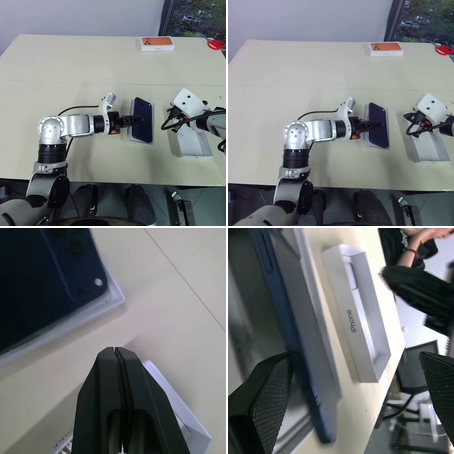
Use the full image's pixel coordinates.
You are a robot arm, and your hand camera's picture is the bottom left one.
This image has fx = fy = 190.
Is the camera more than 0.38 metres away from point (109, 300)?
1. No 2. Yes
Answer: 1
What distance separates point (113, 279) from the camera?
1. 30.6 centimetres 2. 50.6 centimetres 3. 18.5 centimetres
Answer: 3
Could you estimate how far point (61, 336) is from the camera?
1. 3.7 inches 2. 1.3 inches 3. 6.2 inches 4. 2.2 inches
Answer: 3
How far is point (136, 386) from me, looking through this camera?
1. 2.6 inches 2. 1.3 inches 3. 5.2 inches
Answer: 1
